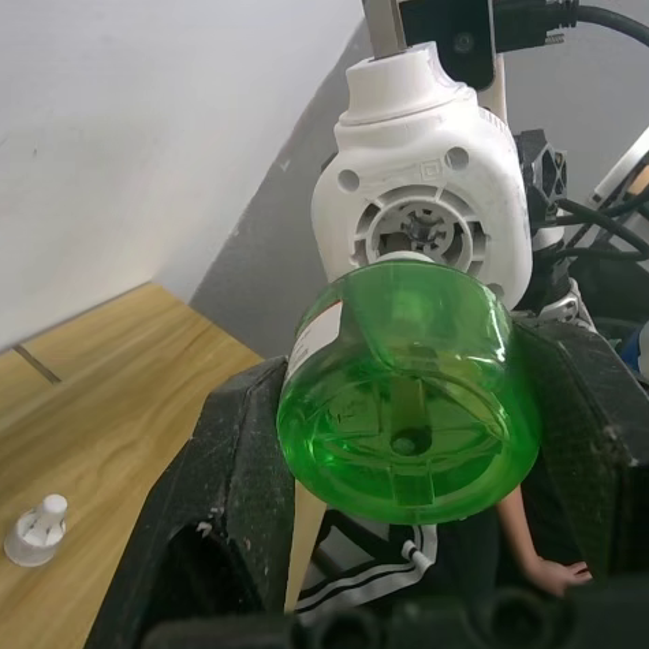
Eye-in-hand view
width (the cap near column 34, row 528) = 3 cm
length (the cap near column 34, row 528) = 4 cm
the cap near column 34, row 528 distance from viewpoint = 28 cm
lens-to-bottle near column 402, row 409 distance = 9 cm
